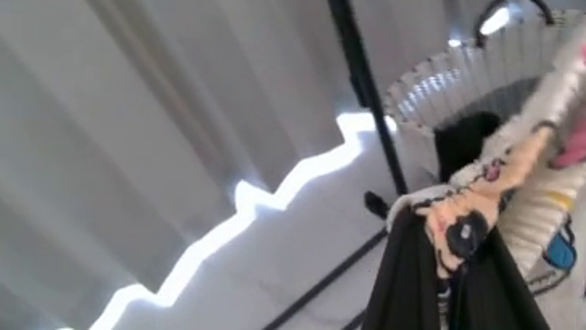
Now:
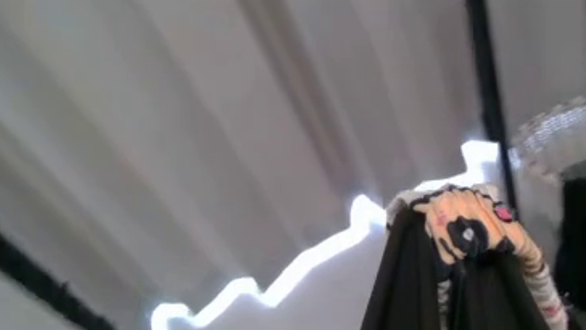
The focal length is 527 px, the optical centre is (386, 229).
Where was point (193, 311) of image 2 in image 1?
out of view
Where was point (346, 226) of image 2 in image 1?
[233, 213]
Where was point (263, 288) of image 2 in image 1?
[154, 290]
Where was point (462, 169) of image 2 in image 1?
[340, 142]
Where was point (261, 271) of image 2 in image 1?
[149, 271]
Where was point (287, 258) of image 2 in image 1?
[175, 253]
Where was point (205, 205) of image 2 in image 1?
[73, 211]
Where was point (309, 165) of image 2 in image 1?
[184, 154]
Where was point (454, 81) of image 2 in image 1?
[320, 53]
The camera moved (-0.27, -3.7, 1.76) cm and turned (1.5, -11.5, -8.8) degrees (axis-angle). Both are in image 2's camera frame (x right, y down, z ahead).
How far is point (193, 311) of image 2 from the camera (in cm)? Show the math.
Same point in image 1: out of view, so can't triangulate
Depth ≈ 144.7 cm
